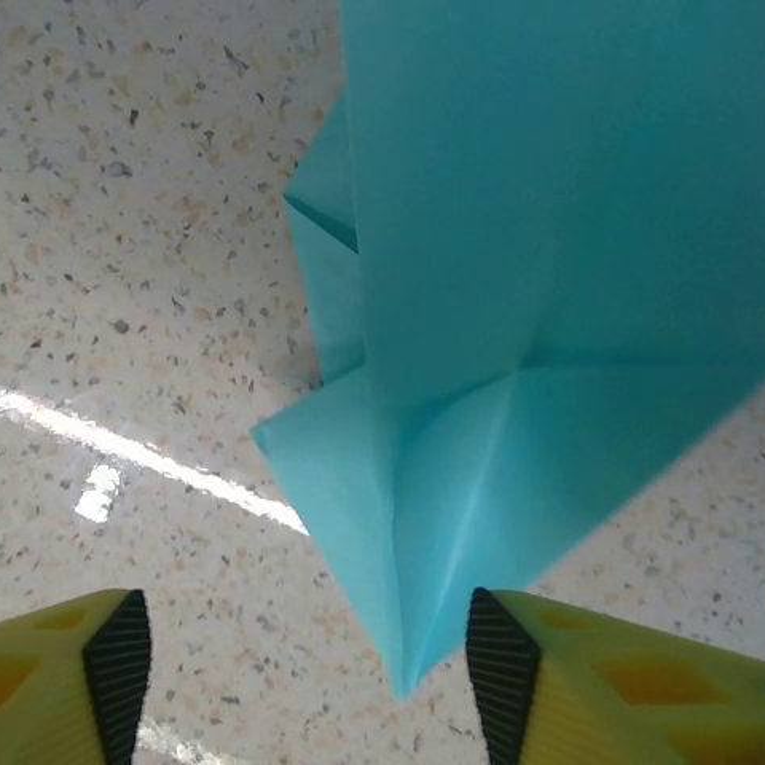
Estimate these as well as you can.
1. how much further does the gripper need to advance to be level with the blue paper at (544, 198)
2.4in
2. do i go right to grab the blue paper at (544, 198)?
yes
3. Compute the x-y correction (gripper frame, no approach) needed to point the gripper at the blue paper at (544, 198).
right 1.9in and up 2.0in
